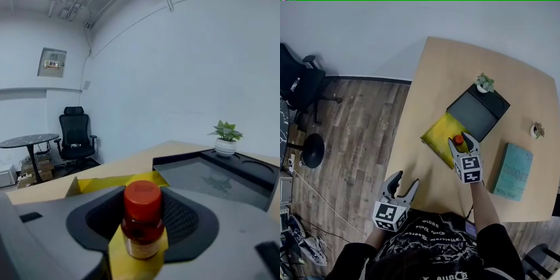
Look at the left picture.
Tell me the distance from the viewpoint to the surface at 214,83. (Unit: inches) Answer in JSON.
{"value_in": 20.5}

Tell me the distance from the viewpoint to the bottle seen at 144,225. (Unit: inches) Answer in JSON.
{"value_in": 3.1}

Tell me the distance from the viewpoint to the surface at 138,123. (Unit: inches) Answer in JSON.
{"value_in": 39.8}

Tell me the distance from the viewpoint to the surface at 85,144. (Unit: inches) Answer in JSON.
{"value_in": 67.8}

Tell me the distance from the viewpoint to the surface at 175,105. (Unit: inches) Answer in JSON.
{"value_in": 28.8}

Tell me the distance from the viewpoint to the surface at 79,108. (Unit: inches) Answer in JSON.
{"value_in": 65.5}

